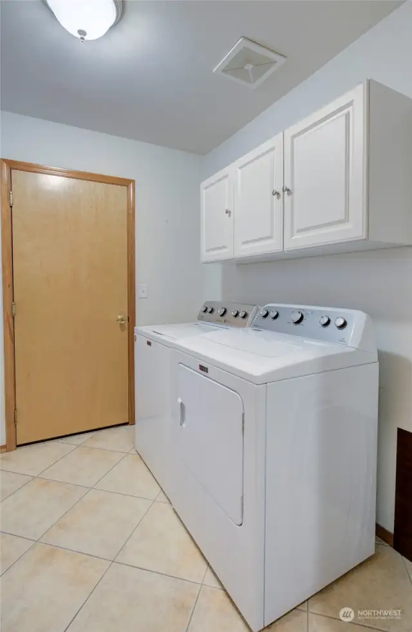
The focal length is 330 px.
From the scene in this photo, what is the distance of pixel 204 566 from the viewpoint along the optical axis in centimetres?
137

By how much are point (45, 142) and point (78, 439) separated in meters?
2.21

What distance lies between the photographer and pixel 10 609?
3.89 ft

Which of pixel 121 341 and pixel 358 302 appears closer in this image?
pixel 358 302

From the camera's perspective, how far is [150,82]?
1.87 m

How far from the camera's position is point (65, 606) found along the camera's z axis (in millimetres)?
1197

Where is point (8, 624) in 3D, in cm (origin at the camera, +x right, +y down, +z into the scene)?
(-69, 107, 113)

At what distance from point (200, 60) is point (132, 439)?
248 cm

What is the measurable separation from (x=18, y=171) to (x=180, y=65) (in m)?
1.32

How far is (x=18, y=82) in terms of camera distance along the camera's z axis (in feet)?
6.16

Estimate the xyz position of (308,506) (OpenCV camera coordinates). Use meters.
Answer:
(0.36, 0.68, 1.16)

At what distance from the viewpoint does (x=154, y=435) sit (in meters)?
1.93

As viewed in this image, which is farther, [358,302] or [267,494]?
[358,302]

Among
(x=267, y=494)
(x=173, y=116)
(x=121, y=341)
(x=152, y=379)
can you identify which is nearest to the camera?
(x=267, y=494)

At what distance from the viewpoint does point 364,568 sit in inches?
54.1

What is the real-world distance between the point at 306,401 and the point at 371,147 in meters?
0.94

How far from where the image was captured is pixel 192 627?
1122 millimetres

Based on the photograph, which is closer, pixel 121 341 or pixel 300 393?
pixel 300 393

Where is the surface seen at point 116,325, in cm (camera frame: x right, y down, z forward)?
(-73, 8, 266)

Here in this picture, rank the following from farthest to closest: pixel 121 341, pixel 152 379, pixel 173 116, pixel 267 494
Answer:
pixel 121 341, pixel 173 116, pixel 152 379, pixel 267 494

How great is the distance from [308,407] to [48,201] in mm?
2248

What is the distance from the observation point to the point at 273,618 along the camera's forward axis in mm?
1125

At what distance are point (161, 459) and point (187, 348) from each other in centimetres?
78
